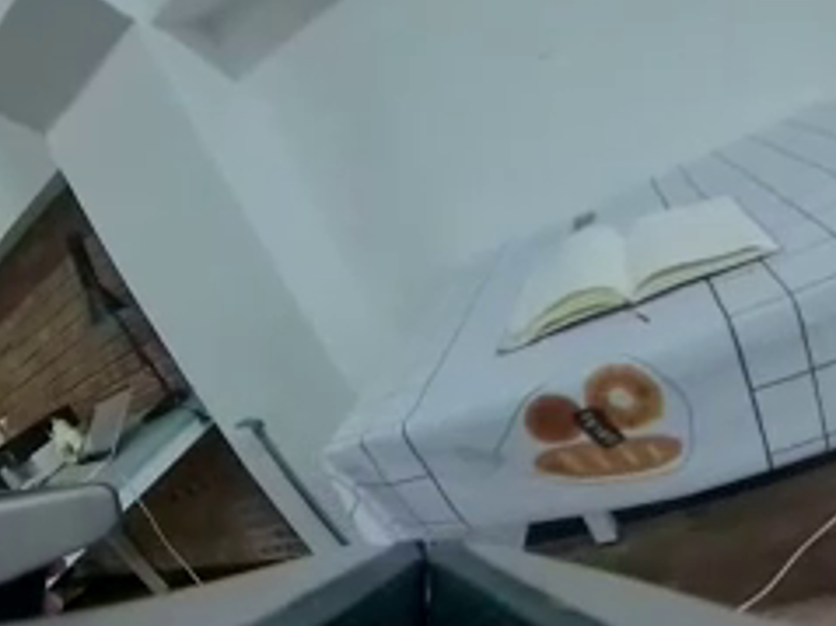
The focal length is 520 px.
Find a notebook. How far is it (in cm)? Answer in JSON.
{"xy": [648, 264], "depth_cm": 50.6}
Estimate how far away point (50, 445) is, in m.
1.277
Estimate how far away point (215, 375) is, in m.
1.094
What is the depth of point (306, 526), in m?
1.185
